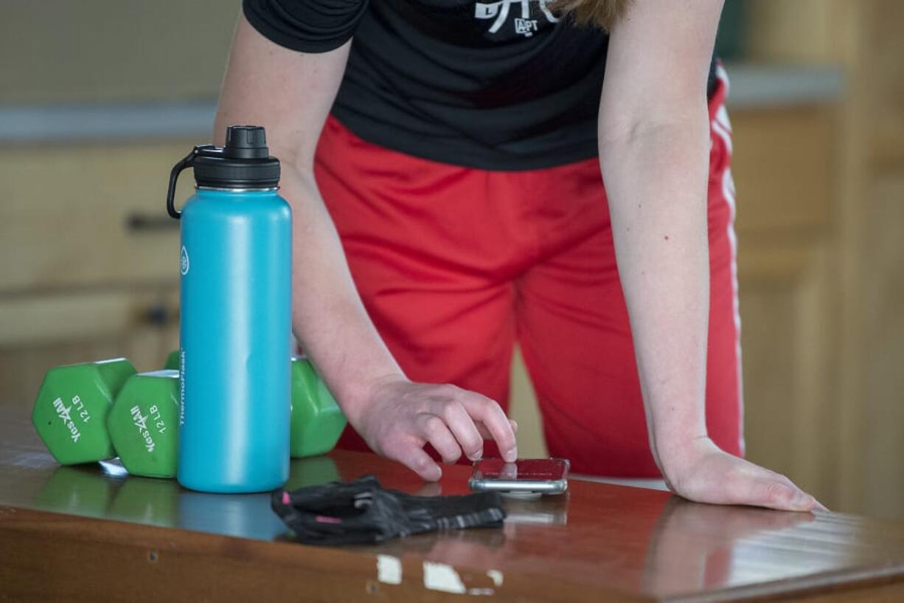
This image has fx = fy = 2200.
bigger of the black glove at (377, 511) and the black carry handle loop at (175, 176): the black glove
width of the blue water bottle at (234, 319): 0.1 meters
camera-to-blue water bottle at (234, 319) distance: 1.8 meters
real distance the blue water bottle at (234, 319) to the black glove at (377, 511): 0.2 meters
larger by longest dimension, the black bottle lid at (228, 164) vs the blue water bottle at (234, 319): the blue water bottle
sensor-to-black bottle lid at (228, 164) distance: 1.8 meters
